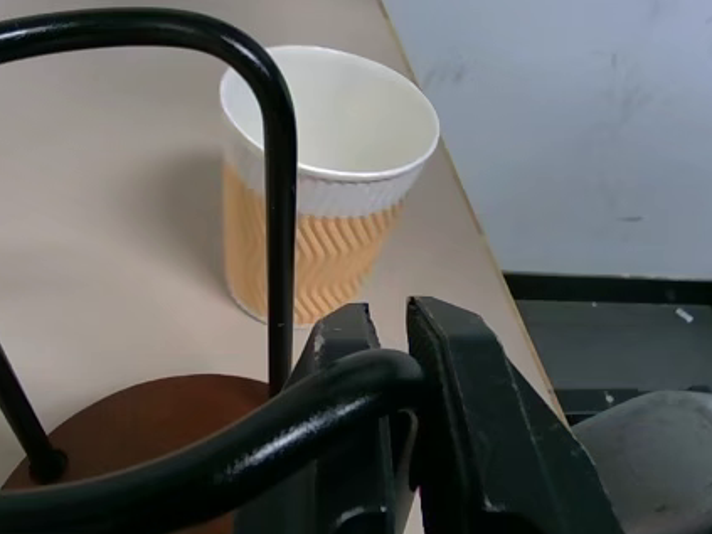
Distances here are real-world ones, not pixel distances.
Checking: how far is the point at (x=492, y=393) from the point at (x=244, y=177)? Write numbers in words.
Six inches
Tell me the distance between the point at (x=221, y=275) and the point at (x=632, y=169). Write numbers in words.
Thirty-nine inches
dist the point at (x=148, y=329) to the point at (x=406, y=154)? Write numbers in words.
Four inches
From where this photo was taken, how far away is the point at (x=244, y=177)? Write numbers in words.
Nine inches
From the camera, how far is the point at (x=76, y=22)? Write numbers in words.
Four inches
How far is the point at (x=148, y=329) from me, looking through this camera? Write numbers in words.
Nine inches
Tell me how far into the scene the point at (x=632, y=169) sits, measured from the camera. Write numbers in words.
Forty-four inches
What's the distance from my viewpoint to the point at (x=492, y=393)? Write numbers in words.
Three inches
